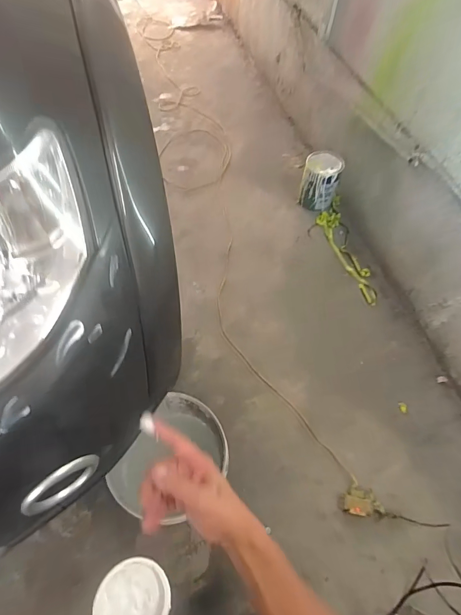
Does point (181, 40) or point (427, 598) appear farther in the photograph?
point (181, 40)

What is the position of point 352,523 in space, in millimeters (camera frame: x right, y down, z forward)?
(354, 632, 988)

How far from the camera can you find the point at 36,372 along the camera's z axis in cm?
35.8

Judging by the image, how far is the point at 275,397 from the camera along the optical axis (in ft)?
3.959

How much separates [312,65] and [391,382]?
1347mm

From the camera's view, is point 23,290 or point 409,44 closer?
point 23,290

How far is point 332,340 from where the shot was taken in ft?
4.285

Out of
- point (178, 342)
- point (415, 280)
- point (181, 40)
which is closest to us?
point (178, 342)

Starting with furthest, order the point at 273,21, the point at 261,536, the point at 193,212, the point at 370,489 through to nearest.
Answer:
the point at 273,21, the point at 193,212, the point at 370,489, the point at 261,536

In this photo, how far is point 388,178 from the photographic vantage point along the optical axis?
50.97 inches

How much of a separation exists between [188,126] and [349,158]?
36.89 inches

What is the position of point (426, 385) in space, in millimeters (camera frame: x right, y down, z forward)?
(652, 265, 1172)

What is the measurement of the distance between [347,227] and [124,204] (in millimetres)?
1289

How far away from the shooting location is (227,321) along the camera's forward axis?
133.9cm

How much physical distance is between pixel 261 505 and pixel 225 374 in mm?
435

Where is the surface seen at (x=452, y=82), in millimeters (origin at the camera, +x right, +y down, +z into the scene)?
(579, -583, 974)

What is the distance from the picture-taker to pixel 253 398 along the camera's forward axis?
3.942 ft

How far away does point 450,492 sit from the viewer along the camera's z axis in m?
1.007

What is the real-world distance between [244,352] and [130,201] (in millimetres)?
893

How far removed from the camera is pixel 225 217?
5.405 ft

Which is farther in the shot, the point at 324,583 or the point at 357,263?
the point at 357,263

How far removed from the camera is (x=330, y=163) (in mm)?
1515

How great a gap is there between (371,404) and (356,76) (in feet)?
3.854
